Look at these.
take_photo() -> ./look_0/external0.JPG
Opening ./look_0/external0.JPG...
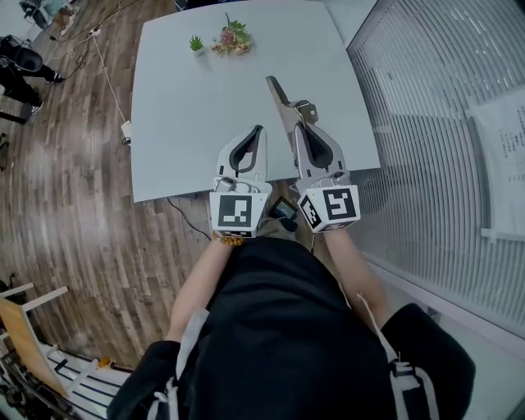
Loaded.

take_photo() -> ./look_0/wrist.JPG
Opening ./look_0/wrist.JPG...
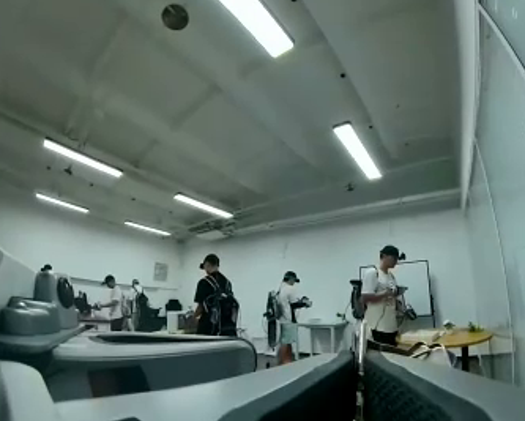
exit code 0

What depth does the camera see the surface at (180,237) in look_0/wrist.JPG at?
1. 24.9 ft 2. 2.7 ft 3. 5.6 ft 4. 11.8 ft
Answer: 1
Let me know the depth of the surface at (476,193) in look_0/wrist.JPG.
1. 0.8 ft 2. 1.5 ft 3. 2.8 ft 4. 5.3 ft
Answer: 4
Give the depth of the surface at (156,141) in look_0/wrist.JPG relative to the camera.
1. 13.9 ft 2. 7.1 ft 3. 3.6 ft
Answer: 1
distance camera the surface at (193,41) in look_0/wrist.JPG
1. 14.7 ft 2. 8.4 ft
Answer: 2
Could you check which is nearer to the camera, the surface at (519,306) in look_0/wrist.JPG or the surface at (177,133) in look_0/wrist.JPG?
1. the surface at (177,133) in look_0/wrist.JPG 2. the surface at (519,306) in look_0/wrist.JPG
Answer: 2
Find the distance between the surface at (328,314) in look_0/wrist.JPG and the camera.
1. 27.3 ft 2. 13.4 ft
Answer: 2
